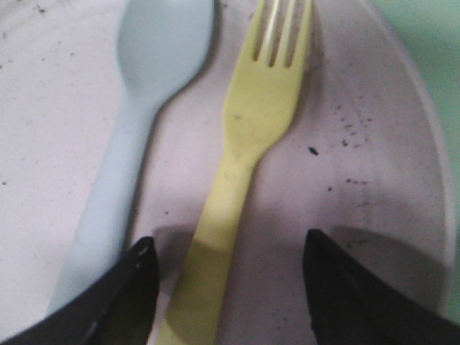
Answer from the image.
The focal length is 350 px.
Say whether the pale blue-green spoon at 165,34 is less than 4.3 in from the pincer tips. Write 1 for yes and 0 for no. 1
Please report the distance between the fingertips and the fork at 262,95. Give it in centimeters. About 5.6 cm.
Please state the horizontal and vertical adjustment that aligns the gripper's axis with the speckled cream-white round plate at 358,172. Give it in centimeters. 4.2 cm to the right, then 2.5 cm up.
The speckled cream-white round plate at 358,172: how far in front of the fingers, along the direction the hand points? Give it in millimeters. About 17 mm.
